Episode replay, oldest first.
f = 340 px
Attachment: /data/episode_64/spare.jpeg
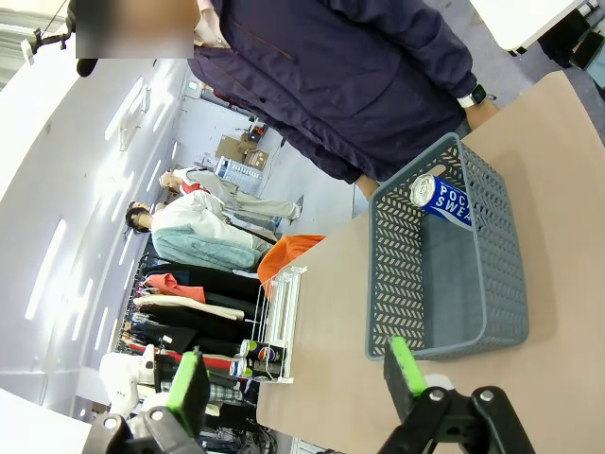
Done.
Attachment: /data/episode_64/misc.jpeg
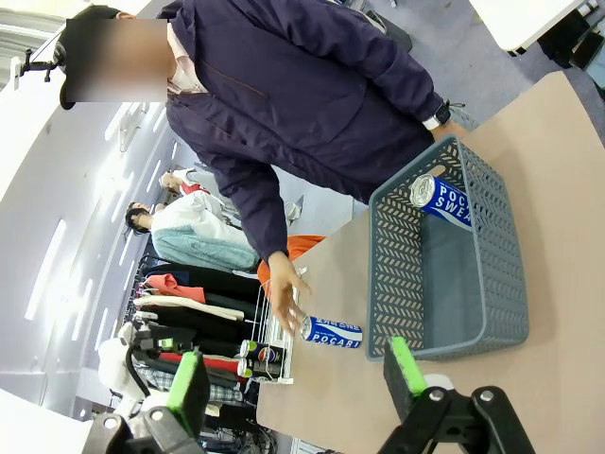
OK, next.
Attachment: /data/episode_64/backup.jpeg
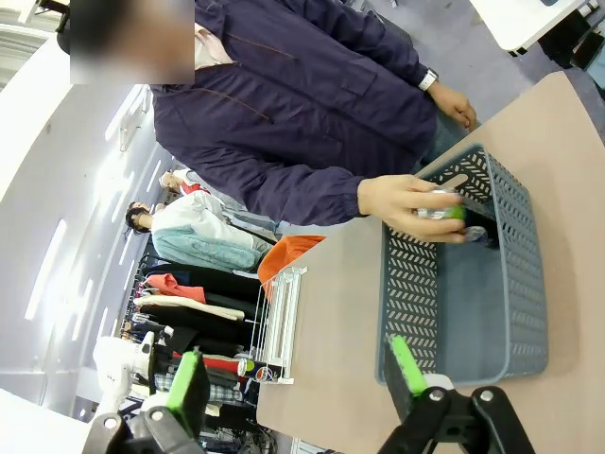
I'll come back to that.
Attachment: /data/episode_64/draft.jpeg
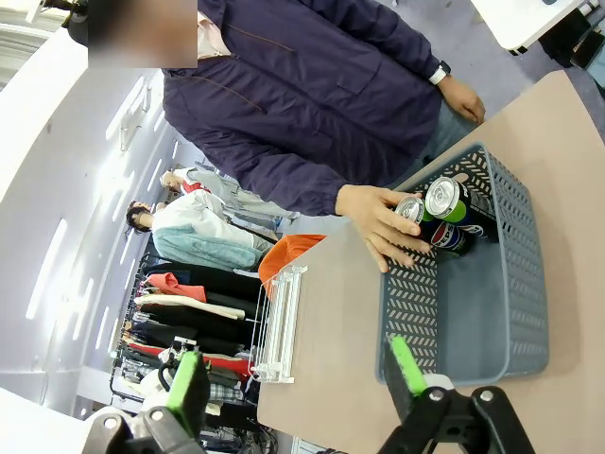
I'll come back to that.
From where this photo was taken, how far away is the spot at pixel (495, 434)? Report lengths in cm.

7.3 cm

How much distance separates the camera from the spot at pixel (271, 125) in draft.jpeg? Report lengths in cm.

64.3 cm

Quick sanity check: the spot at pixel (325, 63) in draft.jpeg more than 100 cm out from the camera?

No

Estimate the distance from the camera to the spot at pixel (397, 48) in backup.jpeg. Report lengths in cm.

65.6 cm

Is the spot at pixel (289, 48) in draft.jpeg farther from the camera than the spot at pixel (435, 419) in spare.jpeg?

Yes

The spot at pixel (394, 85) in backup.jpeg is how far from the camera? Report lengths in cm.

64.0 cm

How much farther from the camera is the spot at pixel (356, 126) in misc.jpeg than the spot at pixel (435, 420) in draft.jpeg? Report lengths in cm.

51.3 cm

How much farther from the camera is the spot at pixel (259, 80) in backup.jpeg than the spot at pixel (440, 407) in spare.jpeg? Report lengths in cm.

50.4 cm

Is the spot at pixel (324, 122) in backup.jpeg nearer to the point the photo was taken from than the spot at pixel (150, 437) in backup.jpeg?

No

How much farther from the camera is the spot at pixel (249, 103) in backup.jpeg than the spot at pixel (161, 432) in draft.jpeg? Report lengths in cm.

51.8 cm

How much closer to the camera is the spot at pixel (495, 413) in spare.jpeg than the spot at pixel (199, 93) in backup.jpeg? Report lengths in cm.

51.4 cm

